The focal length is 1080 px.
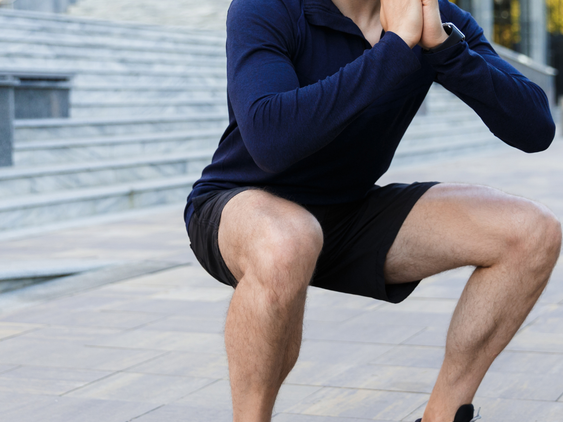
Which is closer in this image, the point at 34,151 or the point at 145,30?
the point at 34,151

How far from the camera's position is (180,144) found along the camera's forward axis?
10.7 metres

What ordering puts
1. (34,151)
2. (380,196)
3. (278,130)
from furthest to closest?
(34,151), (380,196), (278,130)

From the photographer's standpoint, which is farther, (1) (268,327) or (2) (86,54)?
(2) (86,54)

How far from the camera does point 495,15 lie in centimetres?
2236

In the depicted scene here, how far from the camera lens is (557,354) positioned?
14.1 ft

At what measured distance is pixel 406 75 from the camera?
99.7 inches

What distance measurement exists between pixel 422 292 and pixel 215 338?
4.72 ft

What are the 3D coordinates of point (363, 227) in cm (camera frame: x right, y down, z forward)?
(22, 4, 294)

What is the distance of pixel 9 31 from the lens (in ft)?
39.1

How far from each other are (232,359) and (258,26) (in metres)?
0.83

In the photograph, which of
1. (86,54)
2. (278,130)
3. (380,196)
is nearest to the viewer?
(278,130)

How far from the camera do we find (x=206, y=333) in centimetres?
480

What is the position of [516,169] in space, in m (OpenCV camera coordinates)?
(2.92, -0.51, 13.20)

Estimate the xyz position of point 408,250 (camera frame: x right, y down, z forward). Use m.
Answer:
(0.34, 0.11, 2.92)

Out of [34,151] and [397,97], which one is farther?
[34,151]

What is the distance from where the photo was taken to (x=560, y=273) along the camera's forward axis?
20.1 ft

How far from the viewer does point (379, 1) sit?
2886 mm

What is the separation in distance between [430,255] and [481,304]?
0.64ft

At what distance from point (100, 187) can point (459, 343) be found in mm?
6254

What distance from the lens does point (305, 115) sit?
251cm

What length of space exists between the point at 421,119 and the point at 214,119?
15.4ft

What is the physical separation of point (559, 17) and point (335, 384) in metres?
25.5
